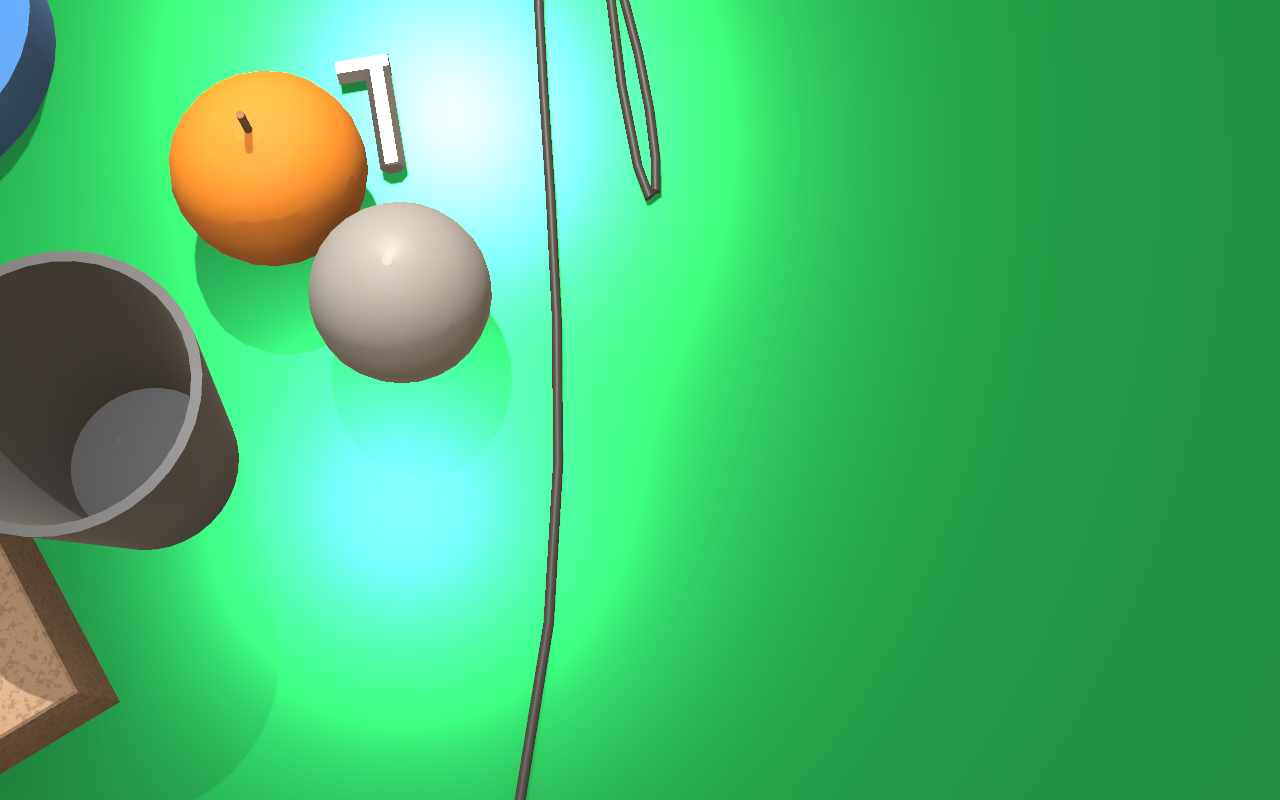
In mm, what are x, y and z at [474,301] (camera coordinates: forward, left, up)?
(454, 50, 30)

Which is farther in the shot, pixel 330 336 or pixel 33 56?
pixel 33 56

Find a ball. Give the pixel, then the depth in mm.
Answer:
(400, 292), 440 mm

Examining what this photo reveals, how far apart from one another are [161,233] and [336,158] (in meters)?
0.082

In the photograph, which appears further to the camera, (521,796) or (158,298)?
(521,796)

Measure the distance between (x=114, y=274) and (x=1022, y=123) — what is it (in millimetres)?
304

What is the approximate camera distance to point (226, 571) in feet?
1.549

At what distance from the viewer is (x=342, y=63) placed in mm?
512

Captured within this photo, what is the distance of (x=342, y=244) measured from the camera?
44.7cm

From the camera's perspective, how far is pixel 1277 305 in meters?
0.500

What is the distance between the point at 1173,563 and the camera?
1.562 ft

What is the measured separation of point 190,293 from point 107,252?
0.032 m

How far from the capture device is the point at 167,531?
0.444 meters

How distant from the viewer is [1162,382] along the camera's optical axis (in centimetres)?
49.2

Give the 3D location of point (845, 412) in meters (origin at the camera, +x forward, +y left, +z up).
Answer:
(0.488, -0.067, -0.004)

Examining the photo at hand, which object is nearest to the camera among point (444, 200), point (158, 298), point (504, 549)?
point (158, 298)

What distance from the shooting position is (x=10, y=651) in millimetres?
427

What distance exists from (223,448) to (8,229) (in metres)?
0.128
